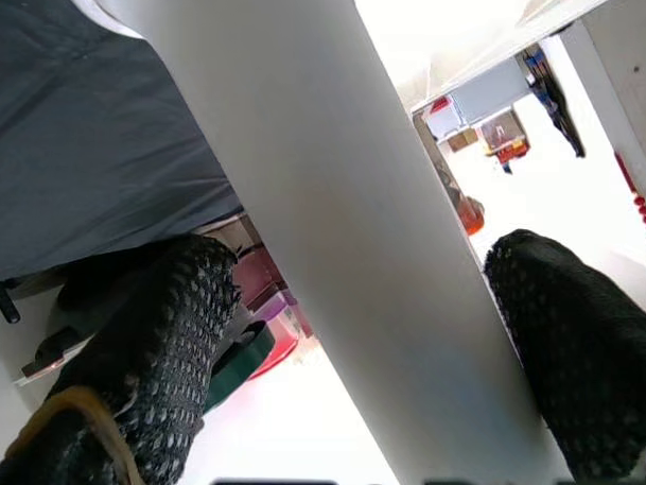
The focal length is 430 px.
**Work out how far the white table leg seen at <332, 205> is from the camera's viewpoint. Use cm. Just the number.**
8.0

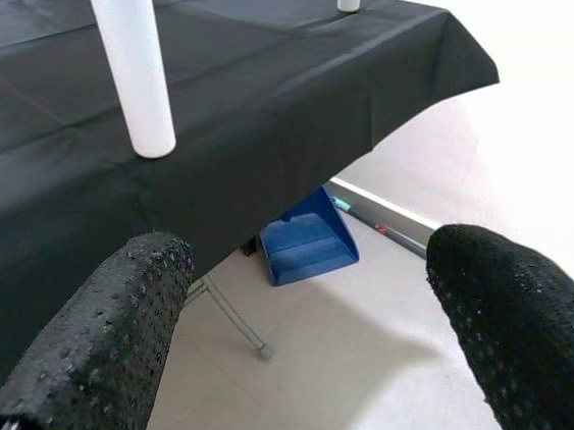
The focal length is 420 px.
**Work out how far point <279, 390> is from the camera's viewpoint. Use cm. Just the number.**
88.0

